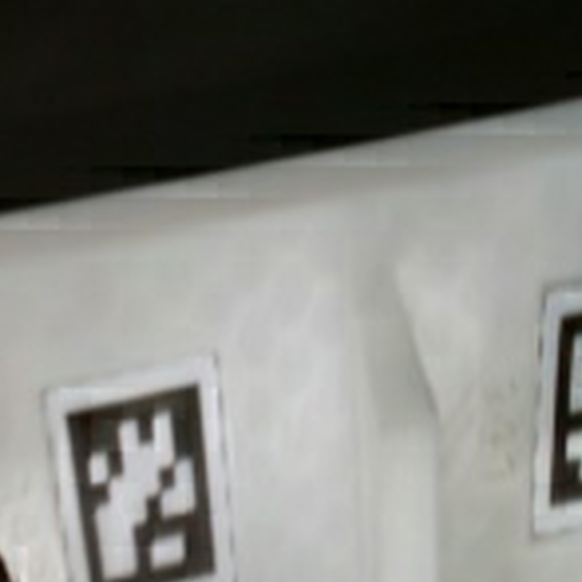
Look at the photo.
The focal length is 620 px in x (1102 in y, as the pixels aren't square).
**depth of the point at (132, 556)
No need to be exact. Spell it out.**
ten centimetres

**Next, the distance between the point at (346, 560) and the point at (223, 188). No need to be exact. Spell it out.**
four centimetres

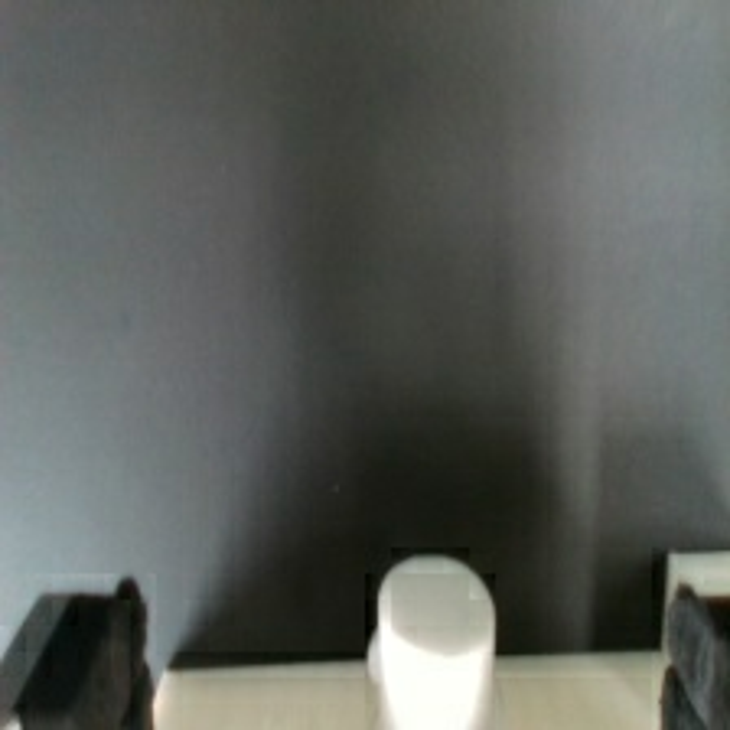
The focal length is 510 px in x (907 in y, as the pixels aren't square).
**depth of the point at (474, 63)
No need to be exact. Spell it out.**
eleven centimetres

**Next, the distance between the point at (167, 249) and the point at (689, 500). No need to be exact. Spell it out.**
twelve centimetres

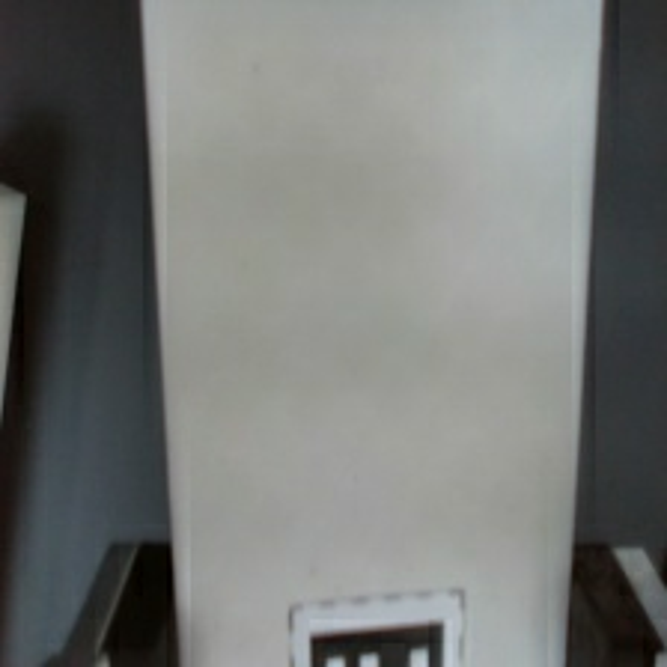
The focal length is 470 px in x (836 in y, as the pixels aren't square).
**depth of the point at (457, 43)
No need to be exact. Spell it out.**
six centimetres

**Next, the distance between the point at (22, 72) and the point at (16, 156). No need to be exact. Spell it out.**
two centimetres

